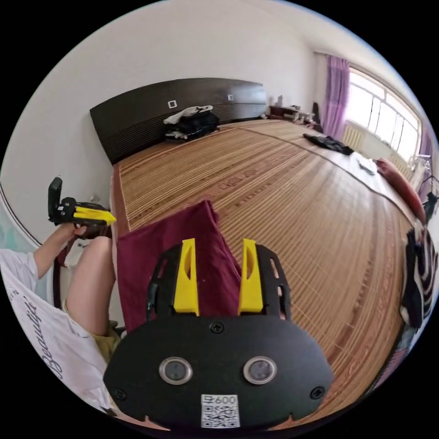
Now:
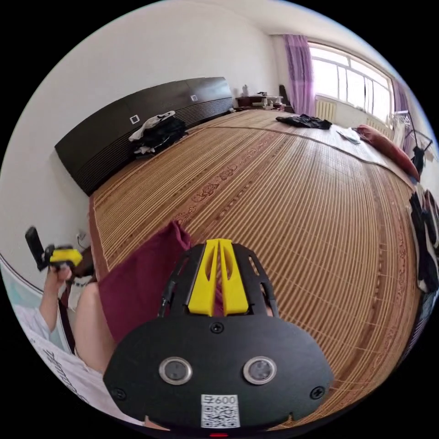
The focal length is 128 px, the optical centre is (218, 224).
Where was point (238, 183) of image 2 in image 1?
[258, 182]
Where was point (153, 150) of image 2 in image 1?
[185, 137]
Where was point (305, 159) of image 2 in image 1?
[319, 176]
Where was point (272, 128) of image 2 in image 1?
[297, 143]
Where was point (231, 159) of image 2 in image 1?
[256, 162]
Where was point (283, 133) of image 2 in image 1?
[306, 150]
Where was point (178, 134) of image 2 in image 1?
[211, 128]
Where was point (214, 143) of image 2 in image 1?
[243, 144]
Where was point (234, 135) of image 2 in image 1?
[262, 141]
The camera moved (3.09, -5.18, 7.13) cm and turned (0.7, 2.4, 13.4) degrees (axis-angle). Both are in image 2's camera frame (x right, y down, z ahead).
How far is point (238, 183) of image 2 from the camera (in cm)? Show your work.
In image 1: (258, 182)
Lens distortion: small
Without the rotation = (258, 182) rotated by (-0.7, -2.4, -13.4) degrees = (242, 177)
Parallax in y = 177 − 183 = -6 px, too small to triangulate
Depth by eye ≈ 40.6 cm
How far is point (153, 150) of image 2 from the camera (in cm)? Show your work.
In image 1: (185, 137)
Lens distortion: too large to triangulate
Depth by eye ≈ 73.4 cm
